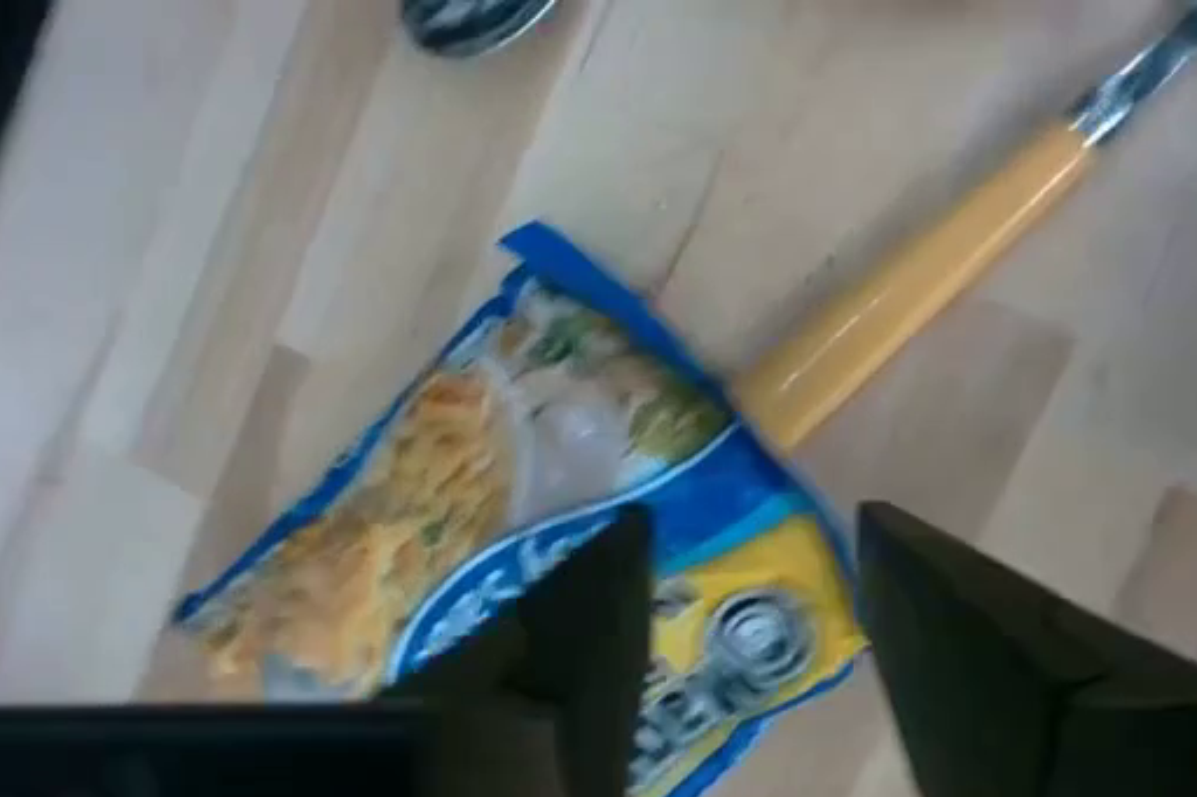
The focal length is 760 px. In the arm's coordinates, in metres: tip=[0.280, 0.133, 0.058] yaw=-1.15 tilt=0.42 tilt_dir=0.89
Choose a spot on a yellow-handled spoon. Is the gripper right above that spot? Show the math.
Yellow-handled spoon: at (800, 384)
Going straight down, the gripper lands at: (794, 515)
Offset right in the image: about 0.000 m
Offset up in the image: about 0.026 m
Image right, in the arm's axes = (cos(yaw), sin(yaw)) = (cos(-1.15), sin(-1.15)) = (0.408, -0.913)
Image up, in the arm's axes = (-sin(yaw), cos(yaw)) = (0.913, 0.408)
Move = offset right * image right + offset up * image up = 0.000 * (0.408, -0.913) + 0.026 * (0.913, 0.408) = (0.024, 0.011) m
Target = tip + move = (0.280, 0.133) + (0.024, 0.011) = (0.304, 0.144) m
Length of the move = sqrt(0.024^2 + 0.011^2) = 0.026 m
Lined up (within 0.02 m)? 0.026 >= 0.02, so no
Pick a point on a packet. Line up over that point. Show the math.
Packet: at (559, 421)
Going straight down, the gripper lands at: (794, 515)
Offset right in the image: about -0.046 m
Offset up in the image: about 0.019 m
Image right, in the arm's axes = (cos(yaw), sin(yaw)) = (cos(-1.15), sin(-1.15)) = (0.408, -0.913)
Image up, in the arm's axes = (-sin(yaw), cos(yaw)) = (0.913, 0.408)
Move = offset right * image right + offset up * image up = -0.046 * (0.408, -0.913) + 0.019 * (0.913, 0.408) = (-0.001, 0.050) m
Target = tip + move = (0.280, 0.133) + (-0.001, 0.050) = (0.279, 0.183) m
Length of the move = sqrt((-0.001)^2 + 0.050^2) = 0.050 m
Lined up to begin with (within 0.02 m)? 0.050 >= 0.02, so no
